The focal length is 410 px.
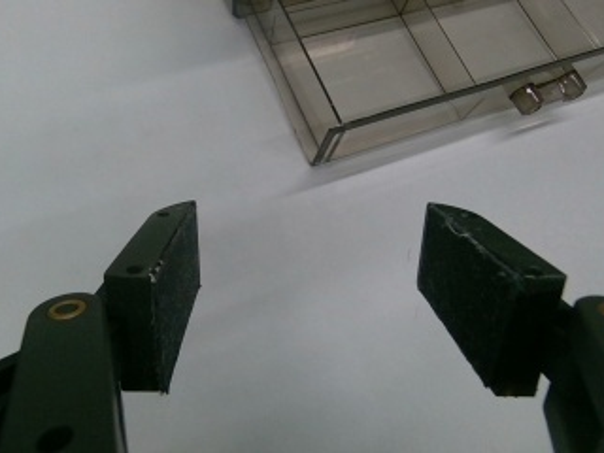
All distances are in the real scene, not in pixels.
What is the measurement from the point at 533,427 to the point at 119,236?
0.553ft

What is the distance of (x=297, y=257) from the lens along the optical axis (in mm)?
162

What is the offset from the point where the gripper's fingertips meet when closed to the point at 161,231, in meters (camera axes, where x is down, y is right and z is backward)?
(-0.001, -0.030, 0.028)

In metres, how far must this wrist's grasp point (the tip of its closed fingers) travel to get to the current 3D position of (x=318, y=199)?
0.062

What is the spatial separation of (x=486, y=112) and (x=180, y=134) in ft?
0.466

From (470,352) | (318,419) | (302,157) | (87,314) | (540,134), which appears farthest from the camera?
(540,134)

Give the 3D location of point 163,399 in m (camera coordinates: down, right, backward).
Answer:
(0.059, -0.047, -0.136)

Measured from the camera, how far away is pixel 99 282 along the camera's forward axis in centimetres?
14.5

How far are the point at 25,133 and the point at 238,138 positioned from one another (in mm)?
88

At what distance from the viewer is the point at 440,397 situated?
15.3 centimetres

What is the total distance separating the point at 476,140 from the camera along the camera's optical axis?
0.197 metres

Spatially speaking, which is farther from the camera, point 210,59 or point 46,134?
point 210,59

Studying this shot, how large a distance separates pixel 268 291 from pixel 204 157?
0.206 feet

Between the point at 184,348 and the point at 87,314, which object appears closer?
the point at 87,314

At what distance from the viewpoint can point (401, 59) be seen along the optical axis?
0.679ft

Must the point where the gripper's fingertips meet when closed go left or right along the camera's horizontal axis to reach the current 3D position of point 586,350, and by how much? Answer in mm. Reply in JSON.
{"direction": "right", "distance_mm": 43}

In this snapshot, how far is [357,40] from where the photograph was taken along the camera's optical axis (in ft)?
0.678

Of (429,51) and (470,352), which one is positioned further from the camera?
(429,51)

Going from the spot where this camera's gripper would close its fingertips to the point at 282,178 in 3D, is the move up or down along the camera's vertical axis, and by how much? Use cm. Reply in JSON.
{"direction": "up", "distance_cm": 2.2}

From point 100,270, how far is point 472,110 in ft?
0.563

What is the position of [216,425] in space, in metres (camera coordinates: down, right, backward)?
(0.067, -0.029, -0.136)

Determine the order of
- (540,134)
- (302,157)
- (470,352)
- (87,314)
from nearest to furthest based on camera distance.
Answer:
(87,314) → (470,352) → (302,157) → (540,134)

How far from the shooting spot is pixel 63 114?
0.166 metres

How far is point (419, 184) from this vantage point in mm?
184

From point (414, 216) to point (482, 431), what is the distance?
8.4 centimetres

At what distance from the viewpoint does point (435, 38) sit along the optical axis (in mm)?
215

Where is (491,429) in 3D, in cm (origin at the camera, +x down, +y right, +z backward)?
(7.3, 6.8, -15.2)
